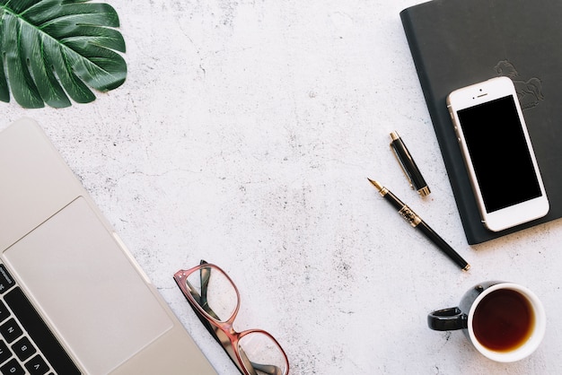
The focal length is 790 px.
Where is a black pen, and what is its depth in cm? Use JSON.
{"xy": [420, 225], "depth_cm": 68.6}
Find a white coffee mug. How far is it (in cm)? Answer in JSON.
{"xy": [496, 320], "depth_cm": 65.8}
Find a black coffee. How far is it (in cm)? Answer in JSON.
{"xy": [503, 320], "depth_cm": 65.8}
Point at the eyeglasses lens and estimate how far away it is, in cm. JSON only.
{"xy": [214, 292], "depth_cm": 69.2}
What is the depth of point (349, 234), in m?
0.692
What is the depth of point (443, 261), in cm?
69.2
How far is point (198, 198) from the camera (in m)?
0.689
